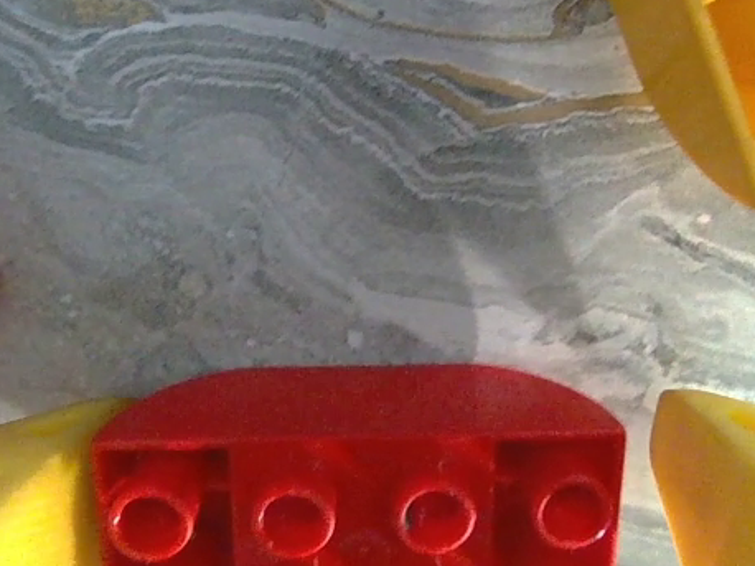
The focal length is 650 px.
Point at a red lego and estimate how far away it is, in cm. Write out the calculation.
Location: (421, 474)
Opposite edges: (94, 473), (622, 473)
Span in pixels = 622 - 94 = 528 px
Physical span ~ 6.3 cm
Distance = focal length * physical span / span in pixels = 650 * 6.3 / 528 = 7.8 cm
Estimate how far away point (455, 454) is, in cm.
7.5
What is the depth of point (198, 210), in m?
0.090
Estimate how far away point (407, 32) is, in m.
0.087
